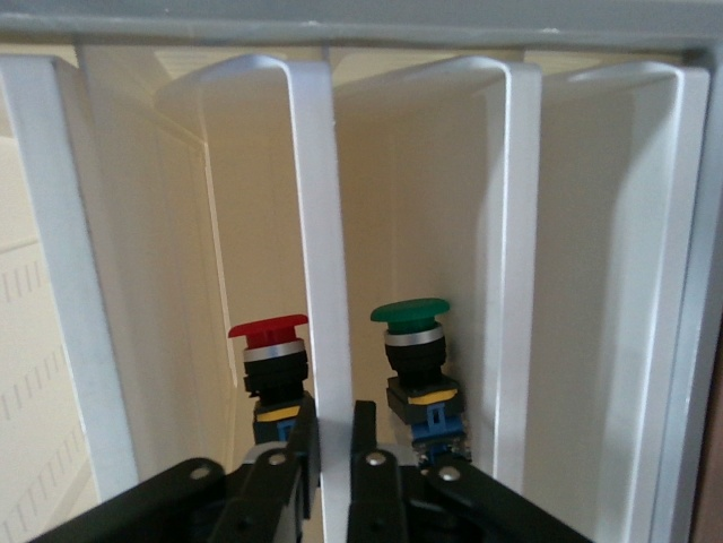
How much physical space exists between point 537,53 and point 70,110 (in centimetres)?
13.6

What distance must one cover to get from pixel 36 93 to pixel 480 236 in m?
0.14

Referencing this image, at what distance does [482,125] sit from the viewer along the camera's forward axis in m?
0.15

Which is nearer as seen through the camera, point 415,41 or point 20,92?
point 20,92

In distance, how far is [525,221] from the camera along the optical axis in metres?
0.14

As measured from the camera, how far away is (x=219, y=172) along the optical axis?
41.4 cm

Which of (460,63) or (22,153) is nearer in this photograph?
(22,153)

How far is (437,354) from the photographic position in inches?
8.04

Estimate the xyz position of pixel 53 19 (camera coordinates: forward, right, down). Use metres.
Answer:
(0.100, -0.072, -0.059)

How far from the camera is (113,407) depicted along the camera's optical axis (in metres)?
0.12

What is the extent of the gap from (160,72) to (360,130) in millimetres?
162

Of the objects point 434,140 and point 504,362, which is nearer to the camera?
point 504,362

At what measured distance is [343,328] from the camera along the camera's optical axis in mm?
133

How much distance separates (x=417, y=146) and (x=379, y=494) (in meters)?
0.16

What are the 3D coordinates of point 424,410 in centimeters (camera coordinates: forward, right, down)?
(19.8, 2.7, 6.1)

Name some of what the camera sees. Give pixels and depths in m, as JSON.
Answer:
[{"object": "red-capped button", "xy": [271, 362], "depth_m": 0.200}, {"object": "green-capped button", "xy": [416, 362], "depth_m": 0.205}]

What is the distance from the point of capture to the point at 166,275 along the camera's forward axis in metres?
0.20

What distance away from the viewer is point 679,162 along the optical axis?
0.16 metres
